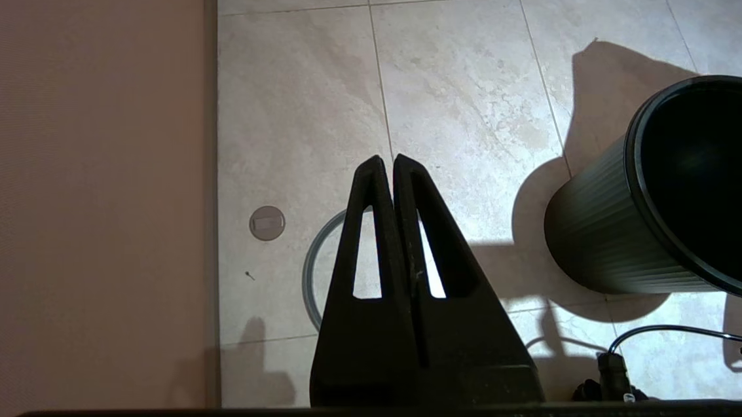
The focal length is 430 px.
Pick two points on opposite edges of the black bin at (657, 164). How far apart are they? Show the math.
Actual span: about 24.8 cm
Edges: (657, 93), (657, 292)
Apparent span = 292 - 93 = 199 px
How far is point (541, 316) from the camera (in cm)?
67.3
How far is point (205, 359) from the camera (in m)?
0.589
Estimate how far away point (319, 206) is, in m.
0.727
